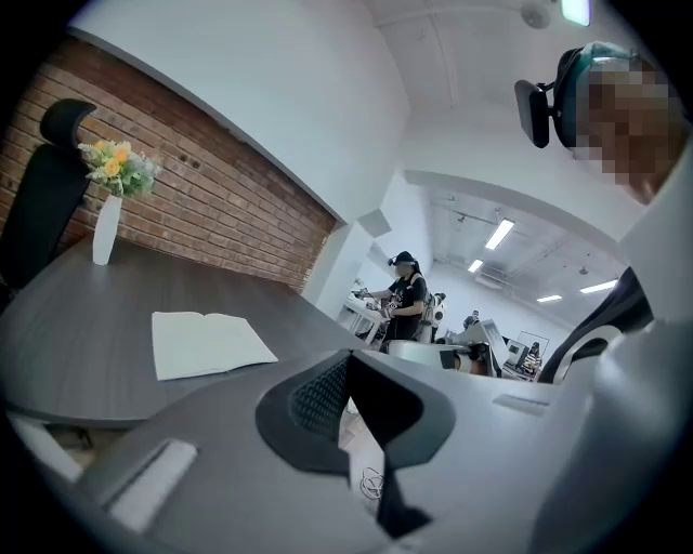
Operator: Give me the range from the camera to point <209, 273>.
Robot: 2 feet.
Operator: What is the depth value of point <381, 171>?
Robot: 4 feet.
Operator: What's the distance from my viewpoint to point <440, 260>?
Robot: 17 feet.
